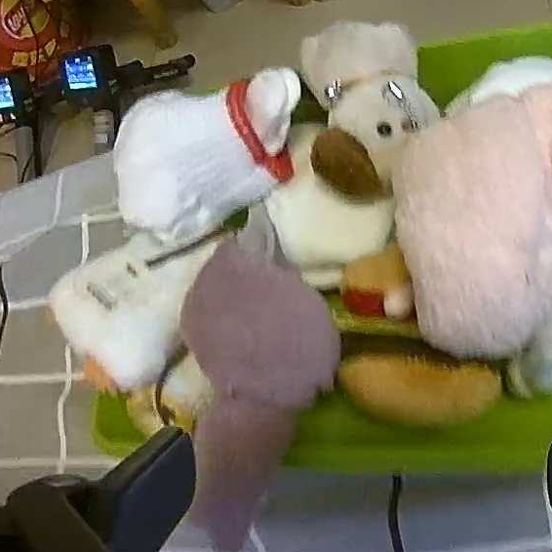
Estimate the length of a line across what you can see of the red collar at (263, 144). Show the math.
Real span ~ 5.4 cm
Endpoints: (230, 85), (284, 181)
Span in pixels = sqrt((284 - 230)**2 + (181 - 85)**2) = 110 px
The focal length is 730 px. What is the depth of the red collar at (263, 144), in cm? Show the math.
Distance from the camera = focal length * real span / span in pixels = 730 * 5.4 / 110 = 35.8 cm
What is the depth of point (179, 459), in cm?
12.1
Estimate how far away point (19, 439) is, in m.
0.420
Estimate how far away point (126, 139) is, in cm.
33.8
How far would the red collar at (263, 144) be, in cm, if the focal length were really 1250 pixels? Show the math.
Distance from the camera = focal length * real span / span in pixels = 1250 * 5.4 / 110 = 61.4 cm
